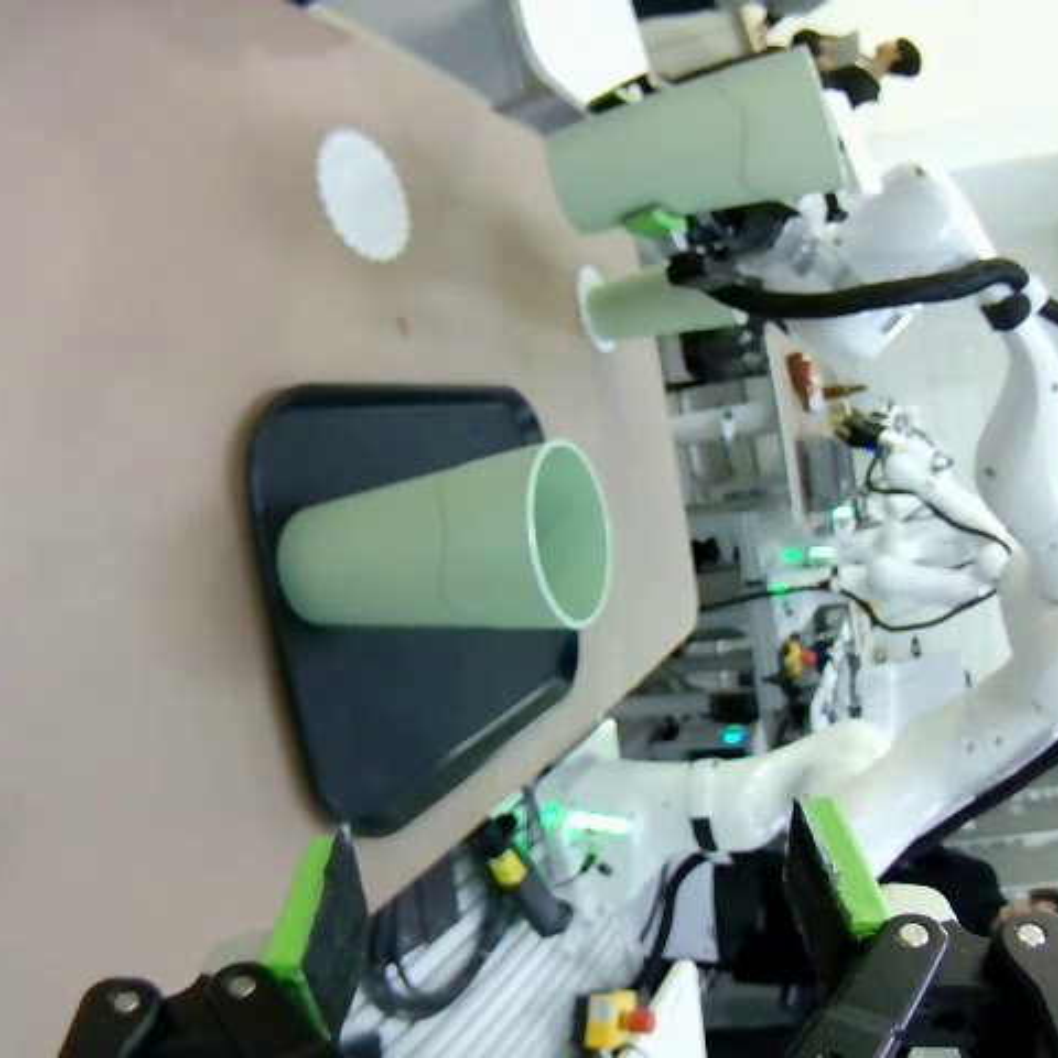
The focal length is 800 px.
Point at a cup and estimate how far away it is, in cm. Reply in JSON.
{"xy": [444, 565], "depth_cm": 35.1}
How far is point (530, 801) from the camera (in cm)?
88.0
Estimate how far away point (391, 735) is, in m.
0.48
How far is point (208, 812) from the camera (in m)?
0.35
